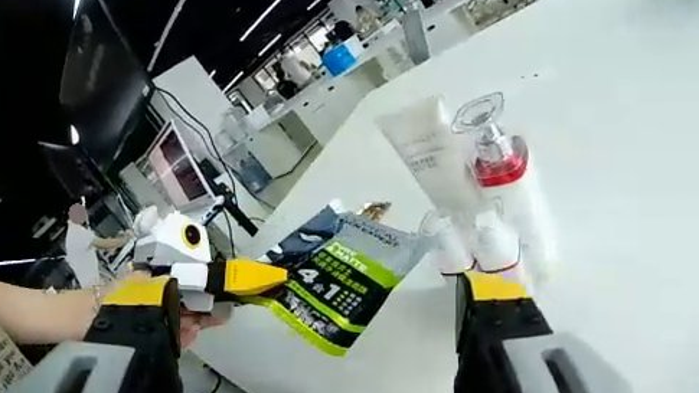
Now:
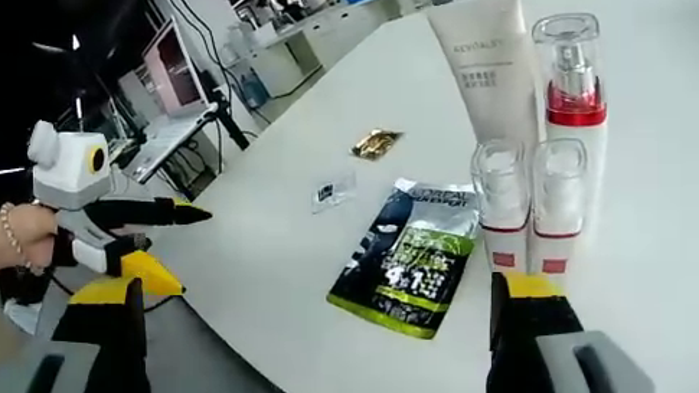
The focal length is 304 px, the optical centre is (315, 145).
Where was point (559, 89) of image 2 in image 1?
[483, 160]
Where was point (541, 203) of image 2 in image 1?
[478, 250]
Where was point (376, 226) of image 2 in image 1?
hidden
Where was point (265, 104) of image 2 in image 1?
[268, 186]
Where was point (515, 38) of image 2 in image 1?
[443, 128]
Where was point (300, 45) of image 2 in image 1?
[293, 123]
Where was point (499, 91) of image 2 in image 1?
[439, 169]
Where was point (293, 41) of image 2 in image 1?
[285, 120]
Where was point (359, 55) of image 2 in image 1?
[347, 130]
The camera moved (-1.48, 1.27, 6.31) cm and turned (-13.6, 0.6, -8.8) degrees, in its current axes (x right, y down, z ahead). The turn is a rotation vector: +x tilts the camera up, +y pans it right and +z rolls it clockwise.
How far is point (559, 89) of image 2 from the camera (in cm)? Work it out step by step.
In image 1: (483, 160)
Lens distortion: too large to triangulate
Estimated depth ≈ 11.6 cm
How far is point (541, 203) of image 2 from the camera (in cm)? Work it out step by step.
In image 1: (478, 250)
Lens distortion: too large to triangulate
Estimated depth ≈ 11.3 cm
